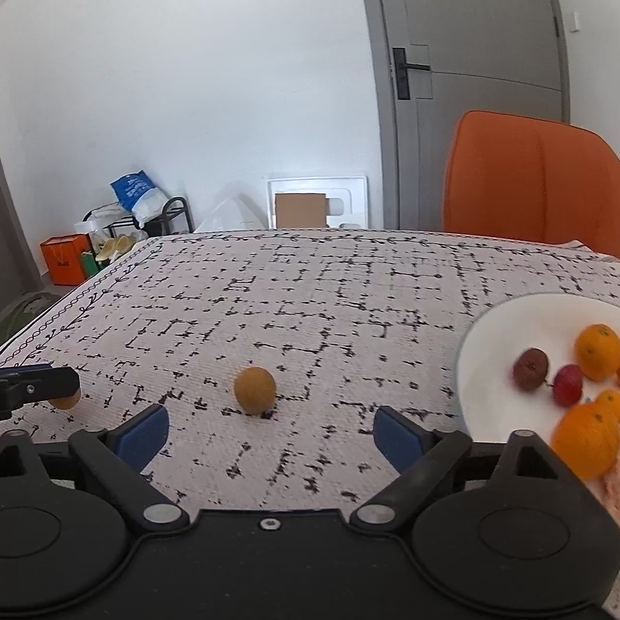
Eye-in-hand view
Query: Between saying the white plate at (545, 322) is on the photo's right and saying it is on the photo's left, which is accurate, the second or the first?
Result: the first
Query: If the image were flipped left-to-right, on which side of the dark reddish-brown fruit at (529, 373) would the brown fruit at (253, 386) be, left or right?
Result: right
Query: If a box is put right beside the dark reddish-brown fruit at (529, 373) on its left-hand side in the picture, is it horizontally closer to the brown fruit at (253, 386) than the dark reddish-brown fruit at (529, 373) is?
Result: yes
